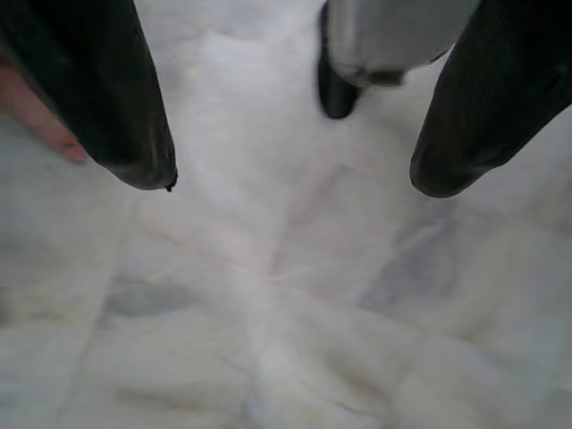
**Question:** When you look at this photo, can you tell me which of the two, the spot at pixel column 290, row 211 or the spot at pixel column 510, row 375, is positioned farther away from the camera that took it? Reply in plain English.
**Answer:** Of the spot at pixel column 290, row 211 and the spot at pixel column 510, row 375, the more distant from the viewpoint is the spot at pixel column 510, row 375.

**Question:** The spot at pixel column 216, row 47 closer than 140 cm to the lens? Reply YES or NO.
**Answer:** YES

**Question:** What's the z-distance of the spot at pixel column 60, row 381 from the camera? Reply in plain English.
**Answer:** The spot at pixel column 60, row 381 is at a depth of 76.0 cm.

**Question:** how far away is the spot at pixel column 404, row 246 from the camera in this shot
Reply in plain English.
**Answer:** In camera coordinates, the spot at pixel column 404, row 246 has a depth of 63.7 cm.

